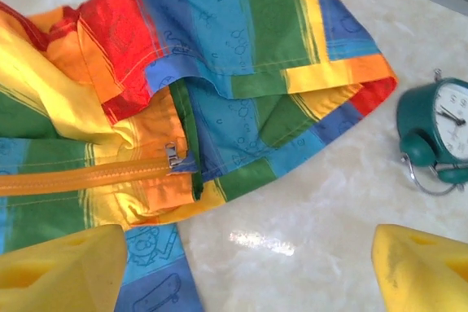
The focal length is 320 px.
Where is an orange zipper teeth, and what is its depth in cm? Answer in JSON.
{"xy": [137, 169], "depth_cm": 25.3}
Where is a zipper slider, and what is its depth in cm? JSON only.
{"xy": [174, 160], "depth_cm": 25.9}
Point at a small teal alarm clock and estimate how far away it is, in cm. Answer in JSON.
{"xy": [452, 124], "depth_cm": 30.1}
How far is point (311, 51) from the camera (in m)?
0.301
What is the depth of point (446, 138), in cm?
29.6
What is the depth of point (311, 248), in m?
0.303
